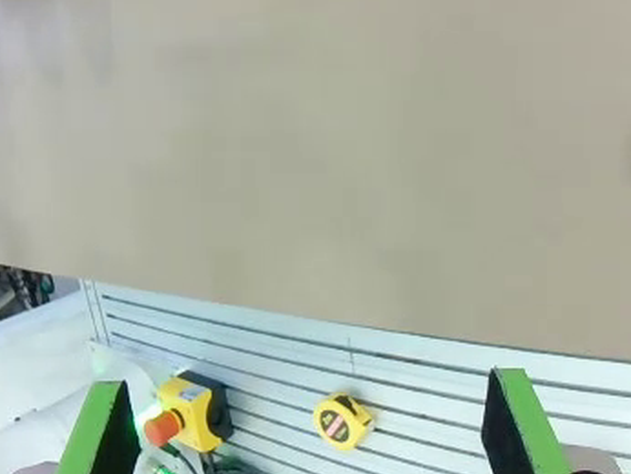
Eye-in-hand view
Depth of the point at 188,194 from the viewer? 525 millimeters
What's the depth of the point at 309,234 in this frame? 457 millimeters
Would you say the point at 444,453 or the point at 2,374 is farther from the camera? the point at 2,374
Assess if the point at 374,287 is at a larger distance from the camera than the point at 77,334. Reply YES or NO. NO
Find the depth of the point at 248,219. 490 millimeters
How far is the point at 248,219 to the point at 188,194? 66 millimeters
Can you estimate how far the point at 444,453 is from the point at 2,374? 1617 millimeters
